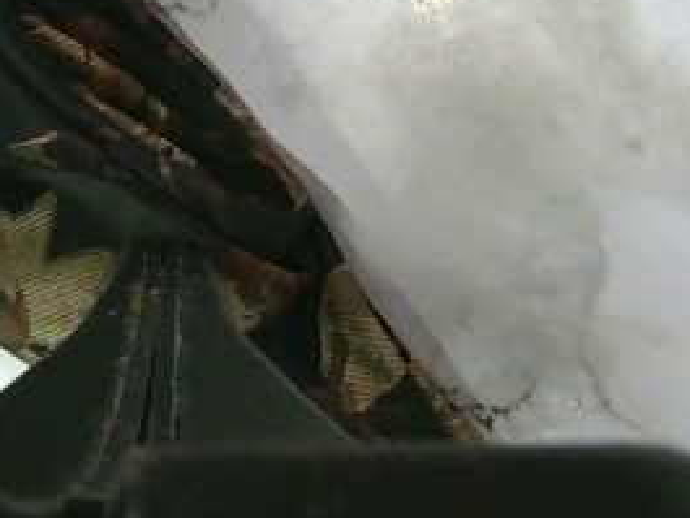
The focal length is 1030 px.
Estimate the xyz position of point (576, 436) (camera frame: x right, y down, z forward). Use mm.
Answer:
(33, 25, 159)

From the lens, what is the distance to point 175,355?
0.100m

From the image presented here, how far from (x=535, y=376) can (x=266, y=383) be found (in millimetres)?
72

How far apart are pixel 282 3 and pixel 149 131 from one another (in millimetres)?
28

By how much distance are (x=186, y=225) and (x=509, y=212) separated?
0.149 feet

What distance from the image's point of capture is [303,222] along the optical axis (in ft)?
0.497

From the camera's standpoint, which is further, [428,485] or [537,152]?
[537,152]

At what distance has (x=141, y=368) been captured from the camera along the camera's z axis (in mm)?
97

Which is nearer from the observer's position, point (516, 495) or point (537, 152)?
point (516, 495)

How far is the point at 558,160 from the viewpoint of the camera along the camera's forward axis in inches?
5.61

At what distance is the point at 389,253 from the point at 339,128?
0.021m

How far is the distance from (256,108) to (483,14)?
0.125ft

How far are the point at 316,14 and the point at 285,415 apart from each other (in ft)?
0.251

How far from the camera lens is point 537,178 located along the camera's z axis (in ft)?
0.474

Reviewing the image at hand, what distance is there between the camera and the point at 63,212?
0.137 m

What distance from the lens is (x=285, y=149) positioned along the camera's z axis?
15.7cm

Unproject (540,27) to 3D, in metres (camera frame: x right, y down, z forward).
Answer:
(0.025, -0.030, 0.136)

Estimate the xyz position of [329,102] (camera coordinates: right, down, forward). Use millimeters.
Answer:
(-2, -23, 151)

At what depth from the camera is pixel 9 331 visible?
0.477 feet

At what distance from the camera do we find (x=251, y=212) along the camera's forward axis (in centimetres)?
14.3
